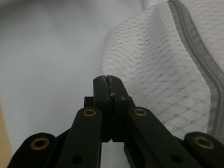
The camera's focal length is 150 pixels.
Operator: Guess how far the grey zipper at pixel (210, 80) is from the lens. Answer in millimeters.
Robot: Around 118 mm.
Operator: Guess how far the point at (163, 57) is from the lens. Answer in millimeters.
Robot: Around 144 mm.
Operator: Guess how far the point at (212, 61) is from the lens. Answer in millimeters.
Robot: Around 158 mm.
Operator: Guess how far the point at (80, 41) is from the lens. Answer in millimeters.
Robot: Around 198 mm.
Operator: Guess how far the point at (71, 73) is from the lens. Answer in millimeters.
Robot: Around 180 mm.
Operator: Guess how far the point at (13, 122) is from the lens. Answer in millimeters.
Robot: Around 163 mm.
